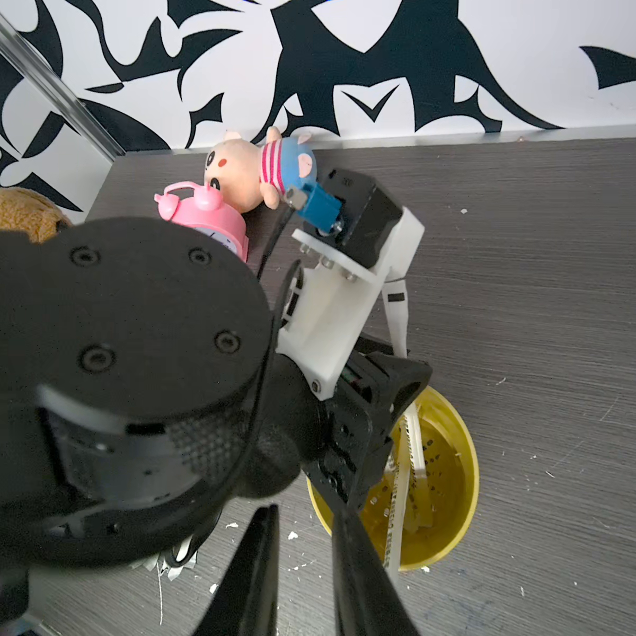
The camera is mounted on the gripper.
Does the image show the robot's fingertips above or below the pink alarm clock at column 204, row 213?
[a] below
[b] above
a
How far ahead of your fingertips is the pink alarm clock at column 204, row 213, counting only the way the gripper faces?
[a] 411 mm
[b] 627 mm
a
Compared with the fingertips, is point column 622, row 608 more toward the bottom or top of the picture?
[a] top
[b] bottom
b
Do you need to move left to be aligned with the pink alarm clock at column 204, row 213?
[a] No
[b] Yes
b
